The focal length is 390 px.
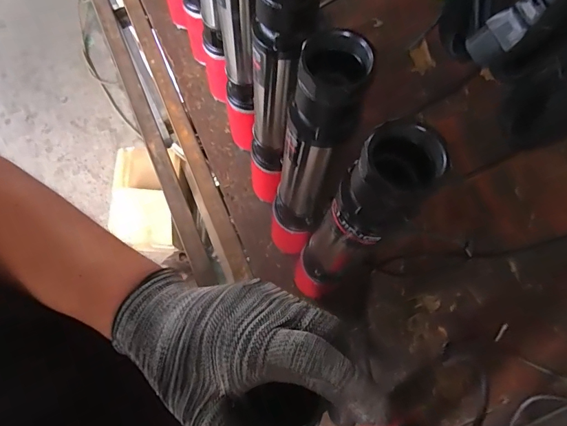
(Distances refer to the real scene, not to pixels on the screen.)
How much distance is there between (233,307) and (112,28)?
2.692ft

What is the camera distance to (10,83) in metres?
1.63

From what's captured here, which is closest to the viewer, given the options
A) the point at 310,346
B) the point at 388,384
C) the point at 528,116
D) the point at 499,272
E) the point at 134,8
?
the point at 310,346

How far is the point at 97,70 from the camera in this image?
165.9cm

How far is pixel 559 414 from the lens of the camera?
25.10 inches

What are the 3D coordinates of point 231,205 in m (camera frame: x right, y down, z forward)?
(-0.098, -0.013, 0.722)

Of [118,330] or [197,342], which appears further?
[118,330]

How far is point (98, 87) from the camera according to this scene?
1610mm

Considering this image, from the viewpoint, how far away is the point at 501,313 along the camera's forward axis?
67.9 centimetres

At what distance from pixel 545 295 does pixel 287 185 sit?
0.52 metres

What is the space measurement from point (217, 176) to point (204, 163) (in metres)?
0.04

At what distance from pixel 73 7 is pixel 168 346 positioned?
2027 millimetres

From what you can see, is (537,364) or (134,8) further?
(134,8)

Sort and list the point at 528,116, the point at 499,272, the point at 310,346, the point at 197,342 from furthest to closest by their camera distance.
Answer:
the point at 499,272 → the point at 528,116 → the point at 197,342 → the point at 310,346

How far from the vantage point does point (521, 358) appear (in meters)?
0.65

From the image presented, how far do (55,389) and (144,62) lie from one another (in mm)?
1521

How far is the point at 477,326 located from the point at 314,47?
1.858 ft

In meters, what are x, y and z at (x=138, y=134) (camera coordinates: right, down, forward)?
(-0.595, -0.322, 1.569)

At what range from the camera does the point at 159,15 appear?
33.24 inches

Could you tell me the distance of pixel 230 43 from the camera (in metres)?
0.51

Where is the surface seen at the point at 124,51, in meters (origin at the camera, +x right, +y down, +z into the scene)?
(-0.331, -0.335, 0.798)

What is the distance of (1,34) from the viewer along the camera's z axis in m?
1.67

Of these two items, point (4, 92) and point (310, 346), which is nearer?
point (310, 346)
